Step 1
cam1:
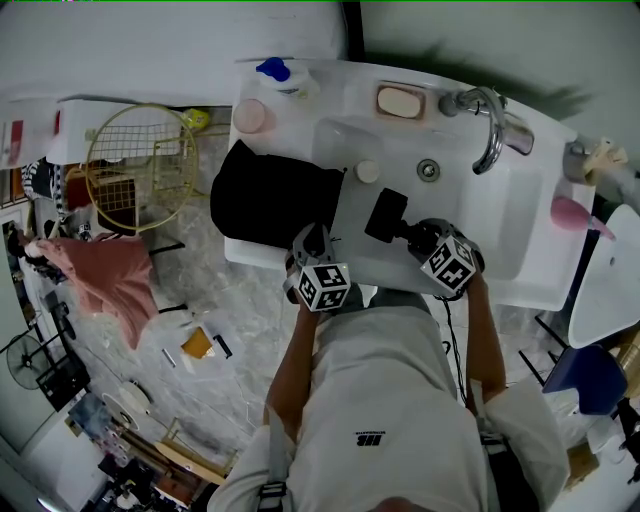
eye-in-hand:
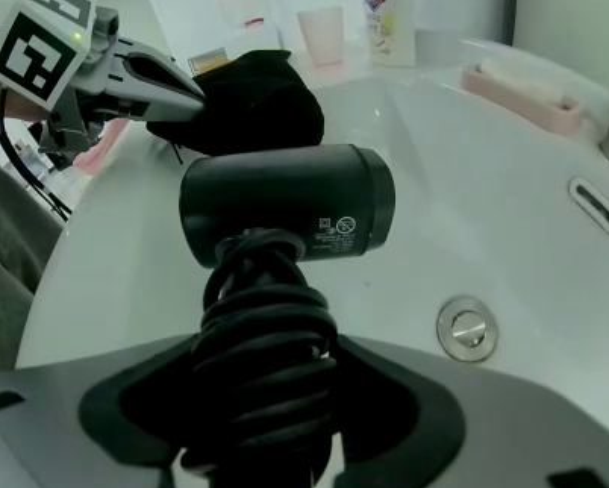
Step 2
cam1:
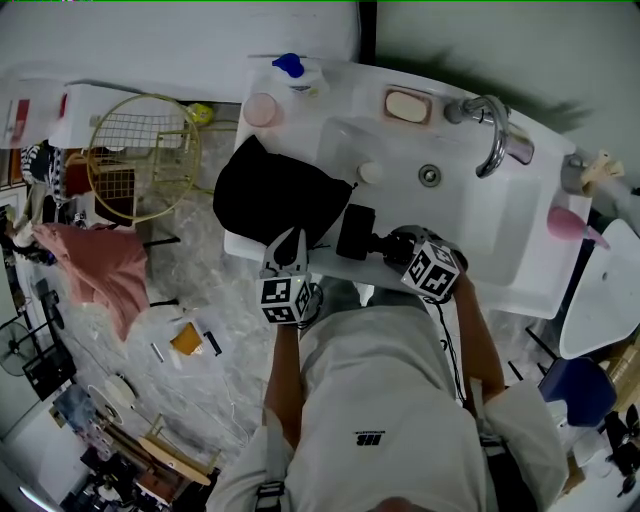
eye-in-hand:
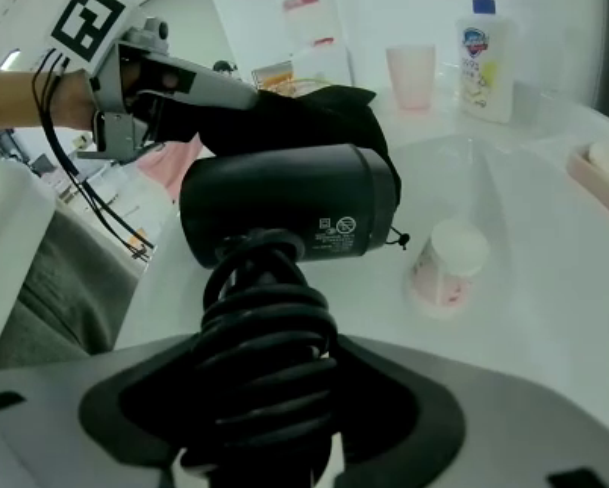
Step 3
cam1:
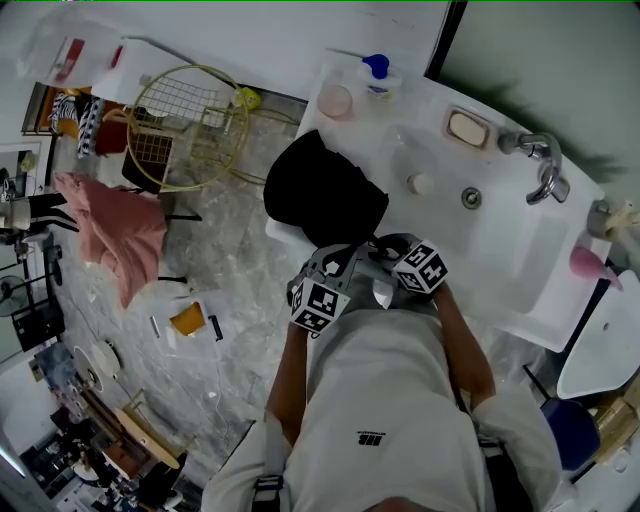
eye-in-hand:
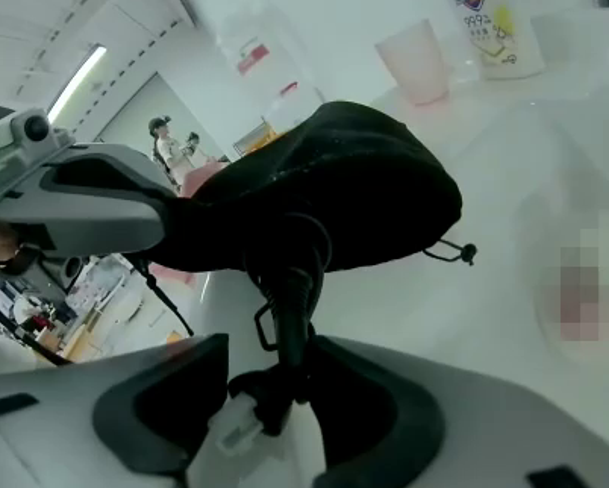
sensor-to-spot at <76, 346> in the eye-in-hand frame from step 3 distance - 2.214m
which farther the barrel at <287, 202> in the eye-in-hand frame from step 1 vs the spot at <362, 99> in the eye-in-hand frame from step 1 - the spot at <362, 99> in the eye-in-hand frame from step 1
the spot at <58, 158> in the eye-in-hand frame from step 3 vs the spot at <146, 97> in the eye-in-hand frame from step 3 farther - the spot at <146, 97> in the eye-in-hand frame from step 3
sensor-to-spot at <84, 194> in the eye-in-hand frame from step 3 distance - 0.078m
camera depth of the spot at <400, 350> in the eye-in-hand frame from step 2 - 0.090m
